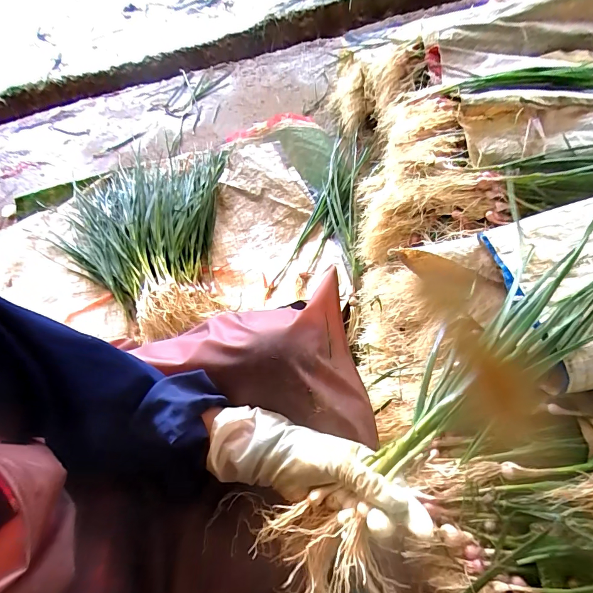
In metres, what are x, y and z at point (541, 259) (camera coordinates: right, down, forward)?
(0.315, -0.047, 0.463)

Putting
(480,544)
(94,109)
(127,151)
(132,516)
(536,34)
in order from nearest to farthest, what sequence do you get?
(132,516) < (480,544) < (536,34) < (127,151) < (94,109)

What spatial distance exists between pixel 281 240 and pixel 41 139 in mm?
911

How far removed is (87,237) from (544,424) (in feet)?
3.314

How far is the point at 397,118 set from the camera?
31.67 inches

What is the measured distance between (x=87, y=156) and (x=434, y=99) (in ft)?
3.296

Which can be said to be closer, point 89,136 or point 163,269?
point 163,269

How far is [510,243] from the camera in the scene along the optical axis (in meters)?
0.471

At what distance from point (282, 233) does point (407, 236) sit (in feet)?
1.214

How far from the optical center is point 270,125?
40.72 inches

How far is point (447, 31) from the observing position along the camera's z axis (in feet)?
2.970

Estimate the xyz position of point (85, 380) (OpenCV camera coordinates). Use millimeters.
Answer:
(-172, 69, 292)

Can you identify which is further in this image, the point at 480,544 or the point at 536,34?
the point at 536,34

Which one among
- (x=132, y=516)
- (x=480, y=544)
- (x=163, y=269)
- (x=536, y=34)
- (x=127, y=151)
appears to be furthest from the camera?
(x=127, y=151)

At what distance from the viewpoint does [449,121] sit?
0.689 metres

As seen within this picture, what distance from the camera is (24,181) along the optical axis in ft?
3.517

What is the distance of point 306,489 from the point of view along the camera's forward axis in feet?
1.050

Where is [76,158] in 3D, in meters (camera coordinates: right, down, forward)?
(-0.683, -0.428, 1.118)

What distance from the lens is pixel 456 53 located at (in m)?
0.838

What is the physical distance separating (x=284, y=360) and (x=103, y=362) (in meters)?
0.160

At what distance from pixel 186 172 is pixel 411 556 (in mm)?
969

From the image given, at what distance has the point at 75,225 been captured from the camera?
3.067ft

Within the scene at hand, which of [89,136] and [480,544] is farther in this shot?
[89,136]
